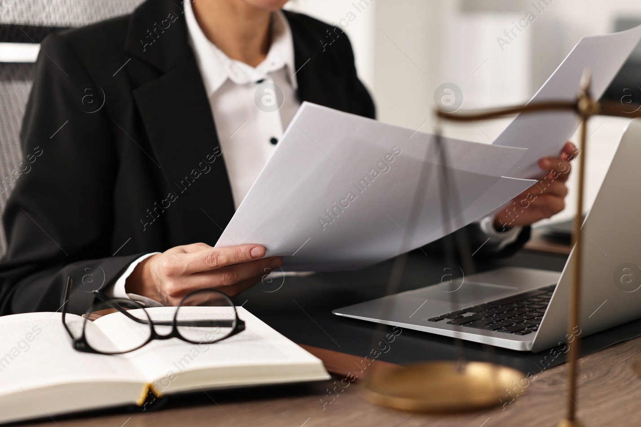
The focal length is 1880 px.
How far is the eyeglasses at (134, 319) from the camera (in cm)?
167.6
